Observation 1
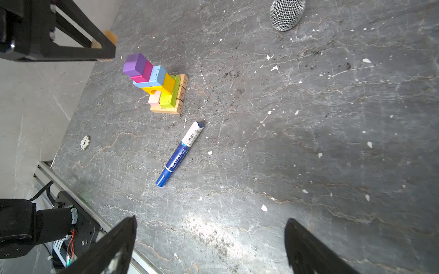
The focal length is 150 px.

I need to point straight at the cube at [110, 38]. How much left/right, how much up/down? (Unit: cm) left 12.3, up 10.6
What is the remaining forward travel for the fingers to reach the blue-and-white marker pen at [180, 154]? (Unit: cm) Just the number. 16.6
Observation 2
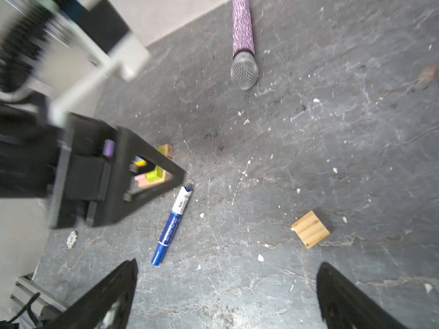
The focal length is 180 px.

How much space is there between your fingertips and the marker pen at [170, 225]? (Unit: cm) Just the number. 23.7
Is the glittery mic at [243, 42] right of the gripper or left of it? right
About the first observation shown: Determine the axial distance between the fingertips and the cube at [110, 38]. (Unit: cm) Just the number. 16.4
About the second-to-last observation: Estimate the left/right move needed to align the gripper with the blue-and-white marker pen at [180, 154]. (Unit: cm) left 4.9
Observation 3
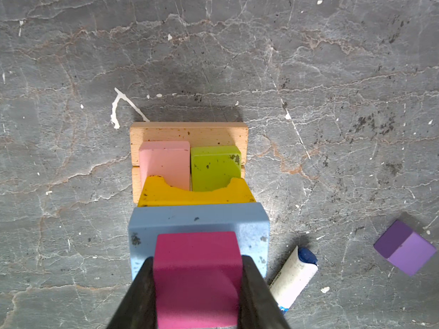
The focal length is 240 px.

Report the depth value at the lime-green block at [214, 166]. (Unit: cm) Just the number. 14.1
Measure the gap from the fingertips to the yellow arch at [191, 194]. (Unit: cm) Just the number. 3.6
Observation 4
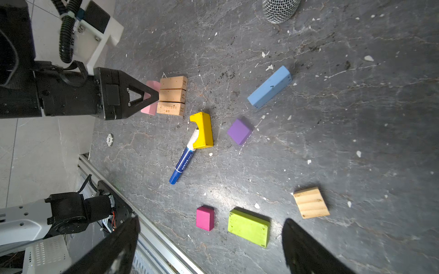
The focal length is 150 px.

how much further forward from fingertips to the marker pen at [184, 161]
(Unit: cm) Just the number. 18.8
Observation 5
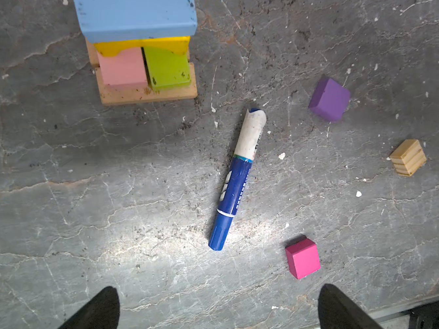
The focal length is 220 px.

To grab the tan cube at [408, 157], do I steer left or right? right
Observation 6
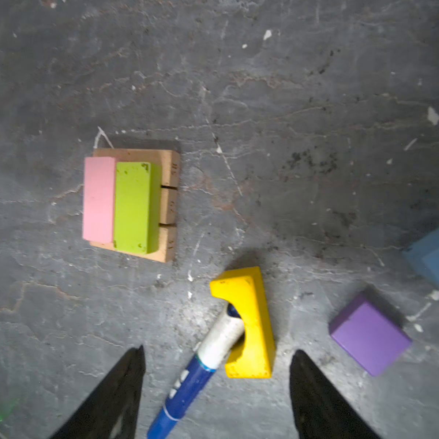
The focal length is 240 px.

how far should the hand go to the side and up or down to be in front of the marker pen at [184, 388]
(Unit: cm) left 2.2, down 9.2
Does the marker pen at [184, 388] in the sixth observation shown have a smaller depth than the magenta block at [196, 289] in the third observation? No
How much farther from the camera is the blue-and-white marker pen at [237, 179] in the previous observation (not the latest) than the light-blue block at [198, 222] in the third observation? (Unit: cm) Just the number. 10.0
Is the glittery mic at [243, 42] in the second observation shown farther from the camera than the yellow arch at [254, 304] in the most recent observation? Yes
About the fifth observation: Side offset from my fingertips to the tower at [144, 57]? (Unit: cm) left 5.3
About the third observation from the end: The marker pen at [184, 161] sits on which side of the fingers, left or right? left
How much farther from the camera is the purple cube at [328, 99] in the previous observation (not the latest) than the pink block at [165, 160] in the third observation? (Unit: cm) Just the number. 8.0
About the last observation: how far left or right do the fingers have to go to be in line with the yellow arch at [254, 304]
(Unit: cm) right 2.4
